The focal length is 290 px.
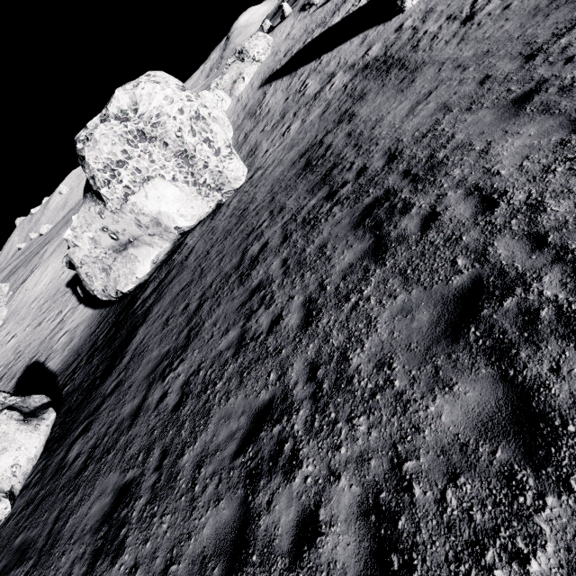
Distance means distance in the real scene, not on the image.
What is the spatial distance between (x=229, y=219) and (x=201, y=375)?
981cm

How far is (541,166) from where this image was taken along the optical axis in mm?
5176

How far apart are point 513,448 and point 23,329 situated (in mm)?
48327

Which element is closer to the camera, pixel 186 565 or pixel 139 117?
pixel 186 565

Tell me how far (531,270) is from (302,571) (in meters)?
4.97

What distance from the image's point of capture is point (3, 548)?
843 centimetres

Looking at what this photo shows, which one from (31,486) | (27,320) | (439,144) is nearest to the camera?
(439,144)

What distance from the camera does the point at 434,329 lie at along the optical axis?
4.42 meters

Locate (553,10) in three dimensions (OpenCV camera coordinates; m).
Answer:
(7.90, -8.28, 8.59)

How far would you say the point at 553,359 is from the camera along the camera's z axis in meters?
3.31

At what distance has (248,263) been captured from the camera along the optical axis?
408 inches

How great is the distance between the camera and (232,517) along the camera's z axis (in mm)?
4484

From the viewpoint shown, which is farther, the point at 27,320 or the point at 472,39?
the point at 27,320

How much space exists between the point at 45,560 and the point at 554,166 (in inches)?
528

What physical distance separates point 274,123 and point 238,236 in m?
13.5

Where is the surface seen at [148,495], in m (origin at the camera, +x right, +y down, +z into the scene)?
(-2.87, 4.29, 5.95)

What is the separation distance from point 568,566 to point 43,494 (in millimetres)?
12732

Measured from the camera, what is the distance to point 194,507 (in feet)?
16.5

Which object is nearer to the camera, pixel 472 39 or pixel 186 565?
pixel 186 565

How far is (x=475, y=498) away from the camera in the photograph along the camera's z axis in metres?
2.97

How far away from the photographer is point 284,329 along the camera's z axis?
21.9 feet

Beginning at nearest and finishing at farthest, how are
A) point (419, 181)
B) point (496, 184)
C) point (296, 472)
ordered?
point (296, 472) → point (496, 184) → point (419, 181)

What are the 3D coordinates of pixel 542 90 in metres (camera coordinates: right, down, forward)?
(5.76, -4.47, 6.52)
